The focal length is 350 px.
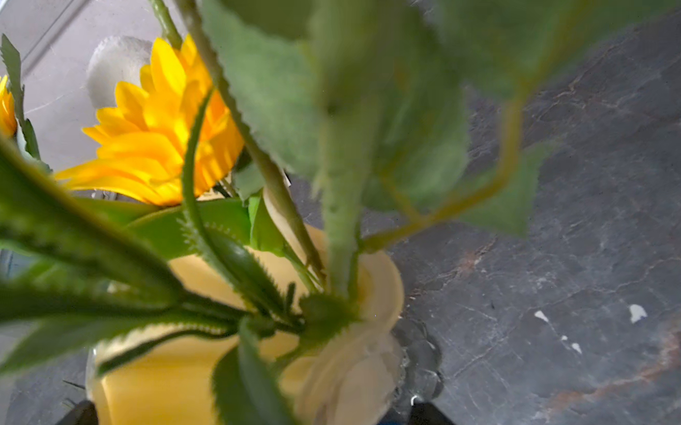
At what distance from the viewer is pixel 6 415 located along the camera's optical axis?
53.8 centimetres

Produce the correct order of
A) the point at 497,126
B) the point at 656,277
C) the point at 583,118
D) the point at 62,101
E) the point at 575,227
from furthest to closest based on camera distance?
the point at 62,101 → the point at 497,126 → the point at 583,118 → the point at 575,227 → the point at 656,277

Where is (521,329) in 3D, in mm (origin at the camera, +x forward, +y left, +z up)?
(288, -125, -80)

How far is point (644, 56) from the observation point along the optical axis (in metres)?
0.321

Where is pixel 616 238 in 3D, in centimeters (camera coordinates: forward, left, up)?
(28.7, -18.0, -1.7)

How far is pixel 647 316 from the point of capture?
0.267 m

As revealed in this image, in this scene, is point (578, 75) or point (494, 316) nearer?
point (494, 316)

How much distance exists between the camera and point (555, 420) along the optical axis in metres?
0.264

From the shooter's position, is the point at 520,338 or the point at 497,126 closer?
the point at 520,338

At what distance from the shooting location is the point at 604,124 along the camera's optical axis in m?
0.315

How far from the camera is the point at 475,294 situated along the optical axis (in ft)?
1.005

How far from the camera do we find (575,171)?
0.311 metres

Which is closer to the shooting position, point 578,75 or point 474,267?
point 474,267

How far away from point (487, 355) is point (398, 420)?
0.270ft

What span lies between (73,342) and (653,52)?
40.1cm

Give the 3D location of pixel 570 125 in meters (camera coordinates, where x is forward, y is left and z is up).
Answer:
(0.324, -0.173, 0.063)

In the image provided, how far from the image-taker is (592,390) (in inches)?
10.36

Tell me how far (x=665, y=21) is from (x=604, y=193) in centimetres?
13.1

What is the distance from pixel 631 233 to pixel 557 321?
0.072 m

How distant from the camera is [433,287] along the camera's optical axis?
32.0cm

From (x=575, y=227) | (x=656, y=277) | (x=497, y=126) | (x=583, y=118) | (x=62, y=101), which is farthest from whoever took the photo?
(x=62, y=101)

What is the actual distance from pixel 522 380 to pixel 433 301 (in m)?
0.074

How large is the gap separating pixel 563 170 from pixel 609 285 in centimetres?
8.4
